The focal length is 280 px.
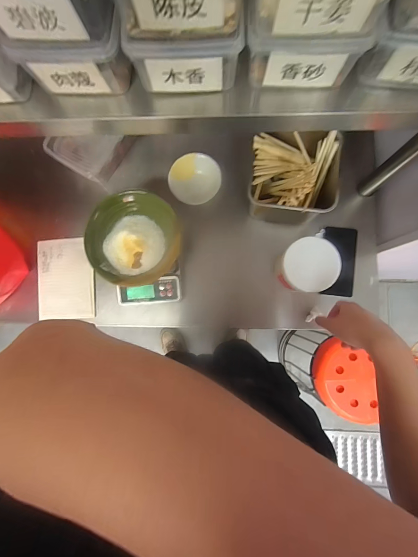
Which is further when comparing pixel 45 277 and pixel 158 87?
pixel 45 277

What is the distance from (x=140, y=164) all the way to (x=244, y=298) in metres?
0.87

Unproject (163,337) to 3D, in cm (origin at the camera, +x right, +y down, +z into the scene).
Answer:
(-23.6, 30.5, 143.6)

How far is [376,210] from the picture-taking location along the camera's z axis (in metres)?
0.67

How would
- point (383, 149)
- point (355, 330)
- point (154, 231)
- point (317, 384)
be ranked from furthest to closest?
point (317, 384), point (383, 149), point (154, 231), point (355, 330)

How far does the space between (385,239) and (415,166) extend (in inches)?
6.42

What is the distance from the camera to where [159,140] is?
0.73 metres

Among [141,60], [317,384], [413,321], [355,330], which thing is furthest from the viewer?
[413,321]

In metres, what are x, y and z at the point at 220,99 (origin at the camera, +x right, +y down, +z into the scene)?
(0.017, -0.268, 0.413)

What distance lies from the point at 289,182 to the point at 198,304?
3.045 ft

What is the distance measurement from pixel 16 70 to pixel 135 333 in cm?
124.6

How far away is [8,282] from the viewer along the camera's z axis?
0.67 metres

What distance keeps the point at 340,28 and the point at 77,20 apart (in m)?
0.29

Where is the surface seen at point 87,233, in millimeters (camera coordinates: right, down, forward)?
(-261, -96, 595)

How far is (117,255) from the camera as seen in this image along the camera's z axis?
0.61m

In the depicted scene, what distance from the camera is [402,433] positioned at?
14.42 inches

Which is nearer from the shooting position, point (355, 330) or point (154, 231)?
point (355, 330)

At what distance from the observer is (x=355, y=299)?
0.74m

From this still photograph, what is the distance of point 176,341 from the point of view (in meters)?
1.43

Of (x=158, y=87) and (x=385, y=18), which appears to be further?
(x=158, y=87)

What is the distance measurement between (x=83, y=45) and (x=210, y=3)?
0.16 m

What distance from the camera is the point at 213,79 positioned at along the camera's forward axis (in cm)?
37.6

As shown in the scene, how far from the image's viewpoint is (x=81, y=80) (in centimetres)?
38.7
